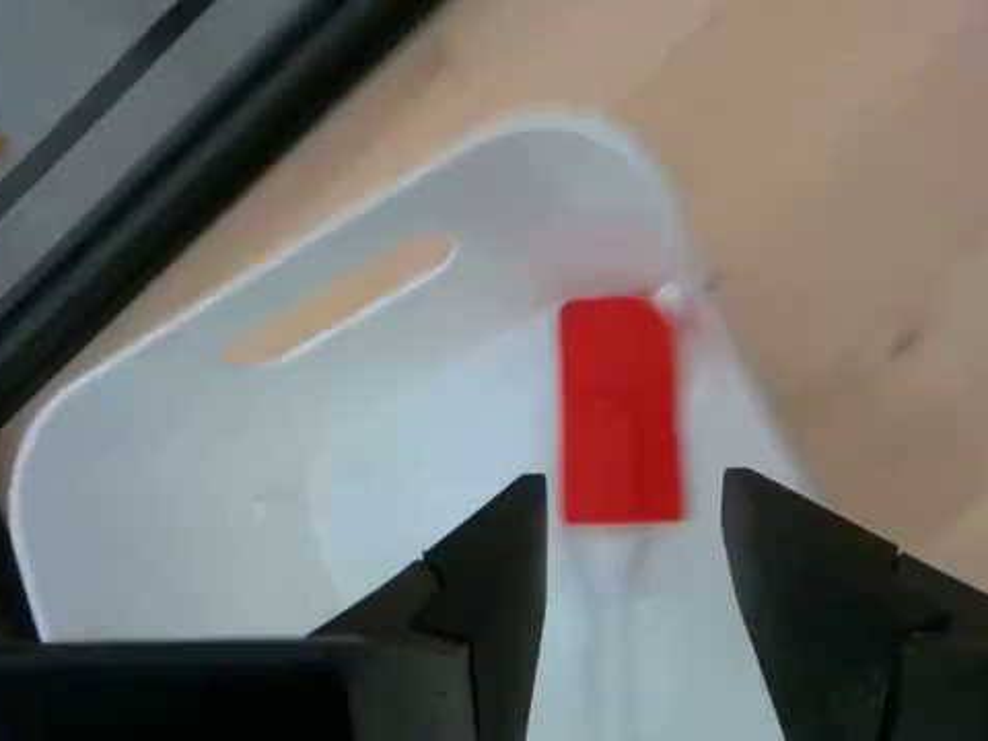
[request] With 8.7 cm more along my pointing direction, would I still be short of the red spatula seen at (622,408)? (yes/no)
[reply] No
